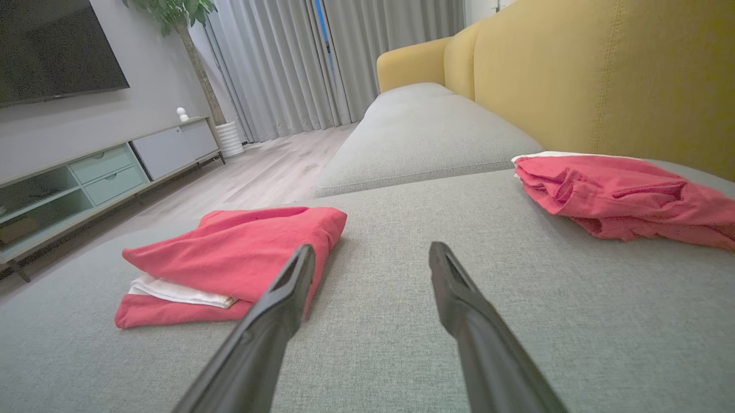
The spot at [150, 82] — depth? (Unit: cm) 255.1 cm
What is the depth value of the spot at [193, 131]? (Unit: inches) 102.0 in
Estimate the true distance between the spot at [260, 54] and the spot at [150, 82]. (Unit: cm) 134.0 cm
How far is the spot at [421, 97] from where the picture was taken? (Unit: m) 1.557 m
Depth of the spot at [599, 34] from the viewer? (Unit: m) 0.449 m
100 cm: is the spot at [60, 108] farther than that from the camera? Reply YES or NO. YES
